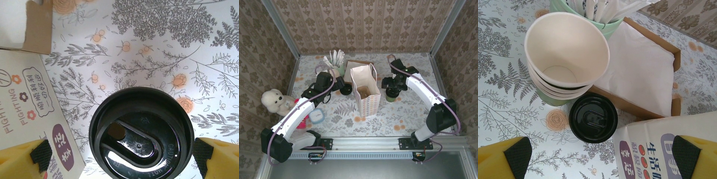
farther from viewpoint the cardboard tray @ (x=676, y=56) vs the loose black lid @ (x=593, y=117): the cardboard tray
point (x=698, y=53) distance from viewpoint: 523 millimeters
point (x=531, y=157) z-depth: 239 millimeters
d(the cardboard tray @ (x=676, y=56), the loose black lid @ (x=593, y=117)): 287 millimeters
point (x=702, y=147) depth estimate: 72 millimeters
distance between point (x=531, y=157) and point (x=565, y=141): 59 millimeters
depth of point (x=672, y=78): 363 millimeters
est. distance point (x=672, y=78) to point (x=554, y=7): 310 millimeters
